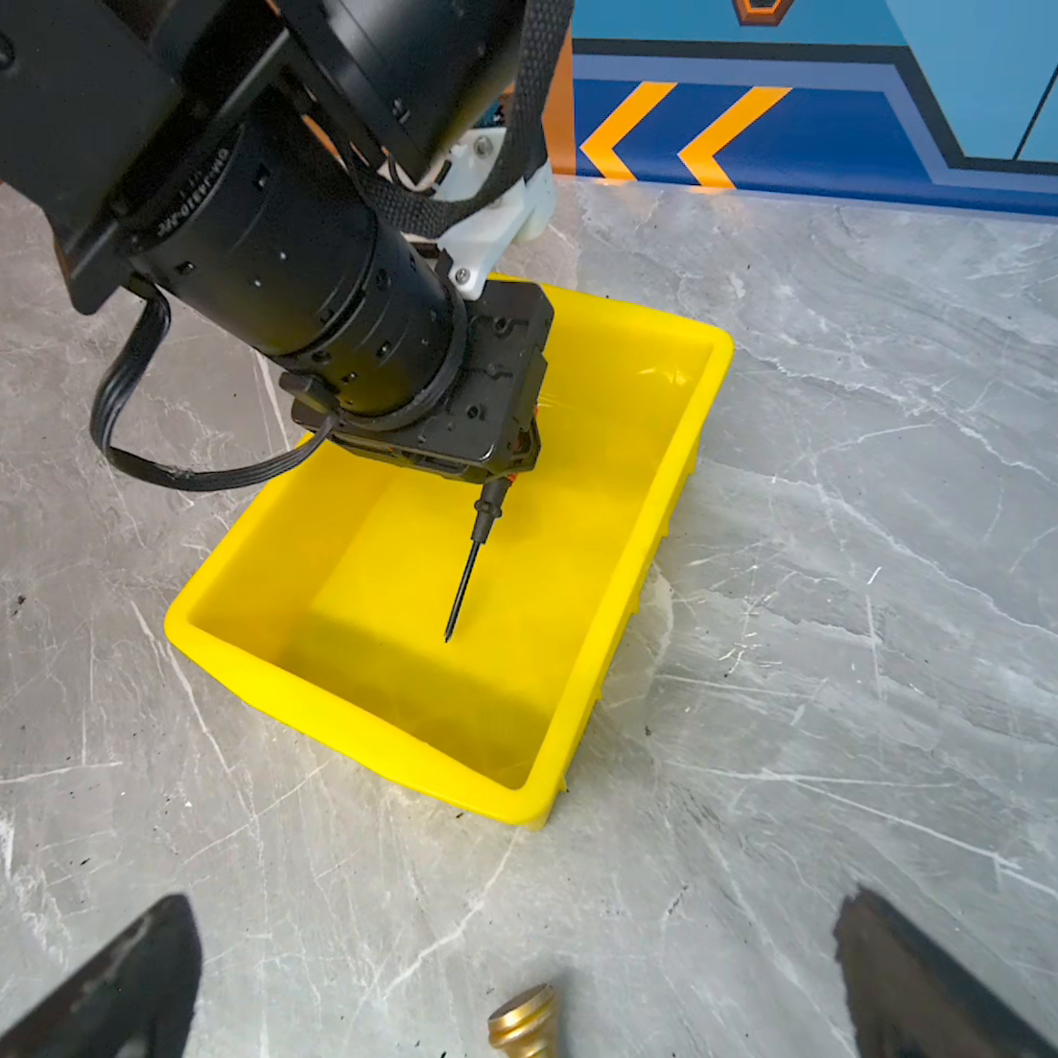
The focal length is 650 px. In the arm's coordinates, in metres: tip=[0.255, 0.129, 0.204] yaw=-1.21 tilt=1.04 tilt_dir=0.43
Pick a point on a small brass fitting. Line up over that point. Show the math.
Small brass fitting: pixel (523, 1028)
Where the gripper would land: (577, 968)
Offset right in the image ≈ -0.018 m
Offset up in the image ≈ -0.018 m
Image right, in the arm's axes = (cos(yaw), sin(yaw)) = (cos(-1.21), sin(-1.21)) = (0.353, -0.936)
Image up, in the arm's axes = (-sin(yaw), cos(yaw)) = (0.936, 0.353)
Move = offset right × image right + offset up × image up = -0.018 × (0.353, -0.936) + (-0.018) × (0.936, 0.353) = (-0.023, 0.010) m
Goal = tip + move = (0.255, 0.129) + (-0.023, 0.010) = (0.232, 0.139) m
Distance to move = √((-0.023)² + 0.010²) = 0.025 m
Already lined up (within 0.02 m)? 0.025 ≥ 0.02, so no
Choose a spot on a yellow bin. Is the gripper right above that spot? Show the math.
Yellow bin: pixel (312, 613)
Where the gripper would land: (577, 968)
Offset right in the image ≈ -0.133 m
Offset up in the image ≈ 0.156 m
Image right, in the arm's axes = (cos(yaw), sin(yaw)) = (cos(-1.21), sin(-1.21)) = (0.353, -0.936)
Image up, in the arm's axes = (-sin(yaw), cos(yaw)) = (0.936, 0.353)
Move = offset right × image right + offset up × image up = -0.133 × (0.353, -0.936) + 0.156 × (0.936, 0.353) = (0.099, 0.180) m
Goal = tip + move = (0.255, 0.129) + (0.099, 0.180) = (0.354, 0.309) m
Distance to move = √(0.099² + 0.180²) = 0.205 m
Lined up (within 0.02 m)? 0.205 ≥ 0.02, so no
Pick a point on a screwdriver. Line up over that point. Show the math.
Screwdriver: pixel (484, 505)
Where the gripper would land: (577, 968)
Offset right in the image ≈ -0.029 m
Offset up in the image ≈ 0.168 m
Image right, in the arm's axes = (cos(yaw), sin(yaw)) = (cos(-1.21), sin(-1.21)) = (0.353, -0.936)
Image up, in the arm's axes = (-sin(yaw), cos(yaw)) = (0.936, 0.353)
Move = offset right × image right + offset up × image up = -0.029 × (0.353, -0.936) + 0.168 × (0.936, 0.353) = (0.147, 0.086) m
Goal = tip + move = (0.255, 0.129) + (0.147, 0.086) = (0.402, 0.215) m
Distance to move = √(0.147² + 0.086²) = 0.170 m
Already lined up (within 0.02 m)? 0.170 ≥ 0.02, so no
